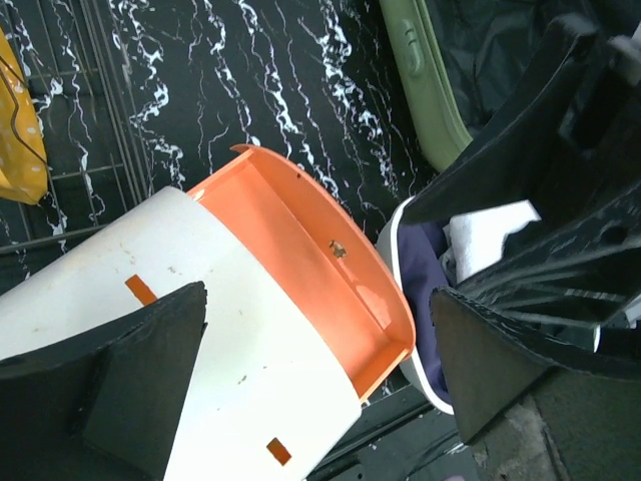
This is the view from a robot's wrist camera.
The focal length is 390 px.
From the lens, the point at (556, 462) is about 7.1 cm away.
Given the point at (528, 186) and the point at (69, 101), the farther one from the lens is the point at (69, 101).
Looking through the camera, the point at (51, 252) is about 39.1 cm away.
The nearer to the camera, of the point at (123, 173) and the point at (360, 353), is the point at (360, 353).
